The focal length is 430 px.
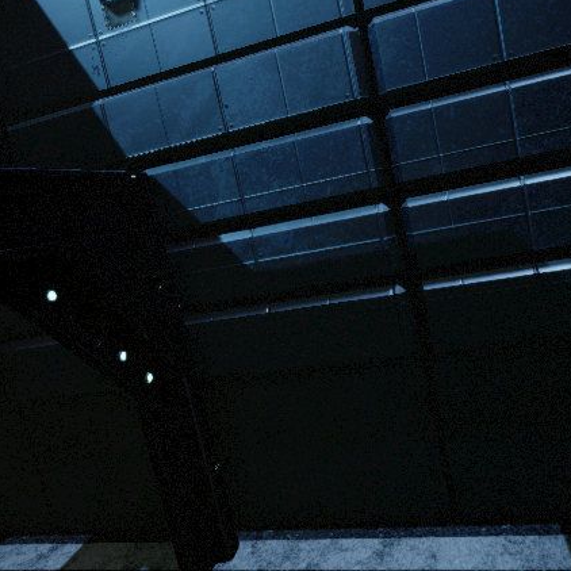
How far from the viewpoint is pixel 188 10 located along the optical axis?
4.93m

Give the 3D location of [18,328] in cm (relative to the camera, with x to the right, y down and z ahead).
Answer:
(-359, 54, 656)

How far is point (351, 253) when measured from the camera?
4.75 metres

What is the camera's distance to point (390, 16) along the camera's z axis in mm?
4063

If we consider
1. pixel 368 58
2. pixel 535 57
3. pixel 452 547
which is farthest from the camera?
pixel 452 547

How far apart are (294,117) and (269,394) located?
11.2 ft

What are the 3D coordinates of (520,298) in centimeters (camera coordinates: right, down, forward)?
(246, 13, 426)

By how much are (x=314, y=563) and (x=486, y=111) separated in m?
5.49

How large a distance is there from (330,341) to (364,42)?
3423 millimetres

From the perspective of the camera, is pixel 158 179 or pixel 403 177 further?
pixel 158 179

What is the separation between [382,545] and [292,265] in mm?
3555

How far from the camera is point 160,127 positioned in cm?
516

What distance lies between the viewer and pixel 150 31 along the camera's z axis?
5144 millimetres

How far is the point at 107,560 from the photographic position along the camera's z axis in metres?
6.65

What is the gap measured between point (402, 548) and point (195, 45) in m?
6.40

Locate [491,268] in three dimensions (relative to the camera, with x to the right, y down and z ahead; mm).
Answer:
(2236, -187, 4423)

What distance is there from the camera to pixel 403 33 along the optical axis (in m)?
4.03

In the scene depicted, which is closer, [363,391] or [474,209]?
[474,209]

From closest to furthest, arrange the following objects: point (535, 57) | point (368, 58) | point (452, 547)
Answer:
point (535, 57), point (368, 58), point (452, 547)

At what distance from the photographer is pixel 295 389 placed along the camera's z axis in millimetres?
5621

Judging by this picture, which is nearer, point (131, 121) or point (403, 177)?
point (403, 177)

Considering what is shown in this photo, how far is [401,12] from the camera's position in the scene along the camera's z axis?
403 cm

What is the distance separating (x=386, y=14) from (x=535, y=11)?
1.43m
